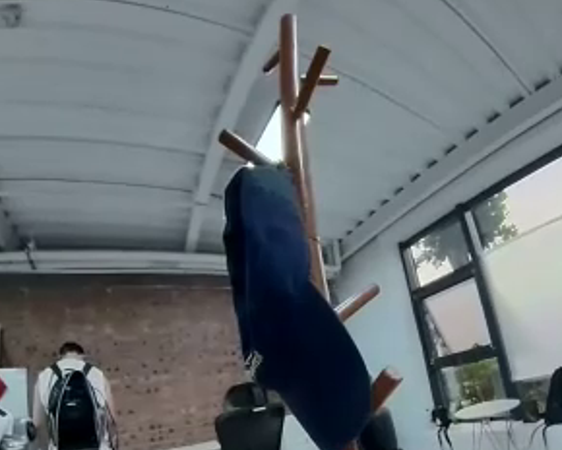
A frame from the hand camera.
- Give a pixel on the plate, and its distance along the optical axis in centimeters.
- plate not found
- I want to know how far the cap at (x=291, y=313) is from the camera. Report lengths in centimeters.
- approx. 21 centimetres
